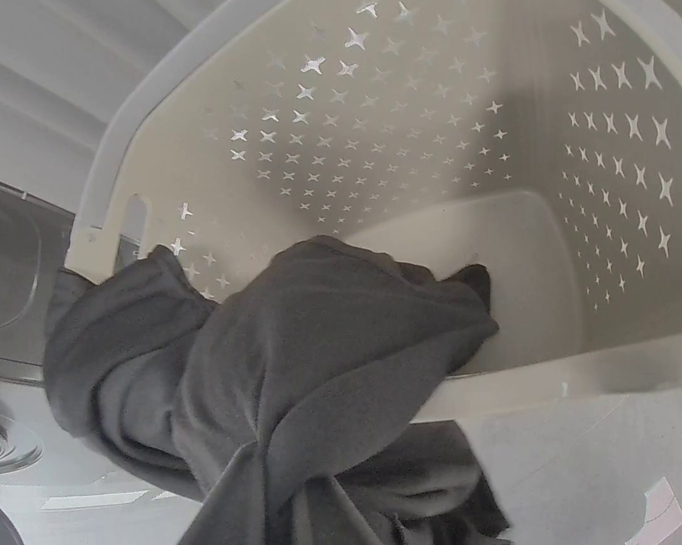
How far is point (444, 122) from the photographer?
0.304 meters

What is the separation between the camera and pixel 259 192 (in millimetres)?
373

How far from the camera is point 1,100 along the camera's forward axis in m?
0.357

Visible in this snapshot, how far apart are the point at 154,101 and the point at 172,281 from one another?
166 millimetres

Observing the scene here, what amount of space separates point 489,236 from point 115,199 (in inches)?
16.52

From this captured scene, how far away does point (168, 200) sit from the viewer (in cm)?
28.3

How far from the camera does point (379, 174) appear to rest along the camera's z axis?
382 millimetres

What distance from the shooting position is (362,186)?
402 millimetres

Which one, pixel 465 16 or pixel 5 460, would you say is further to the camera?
pixel 5 460

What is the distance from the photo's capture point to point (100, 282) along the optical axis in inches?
8.17

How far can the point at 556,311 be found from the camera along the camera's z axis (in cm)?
34.2

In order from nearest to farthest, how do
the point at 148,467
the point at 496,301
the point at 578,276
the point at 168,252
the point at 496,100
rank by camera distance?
the point at 148,467, the point at 168,252, the point at 496,100, the point at 578,276, the point at 496,301

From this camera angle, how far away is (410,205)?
449 mm

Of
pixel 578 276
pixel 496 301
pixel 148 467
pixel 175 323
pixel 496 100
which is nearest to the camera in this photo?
pixel 148 467

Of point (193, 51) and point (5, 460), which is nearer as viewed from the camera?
point (193, 51)

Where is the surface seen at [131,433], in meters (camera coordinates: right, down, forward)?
(-0.112, 0.091, 0.146)

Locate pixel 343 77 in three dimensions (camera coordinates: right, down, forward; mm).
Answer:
(7, -161, 249)

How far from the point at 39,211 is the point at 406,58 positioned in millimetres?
641

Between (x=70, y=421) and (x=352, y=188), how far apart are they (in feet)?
1.211

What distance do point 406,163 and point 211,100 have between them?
0.219m

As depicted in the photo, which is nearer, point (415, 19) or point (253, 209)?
point (415, 19)

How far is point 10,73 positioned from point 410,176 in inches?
25.49

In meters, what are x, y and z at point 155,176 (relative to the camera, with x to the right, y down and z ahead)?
(-0.172, -0.092, 0.269)
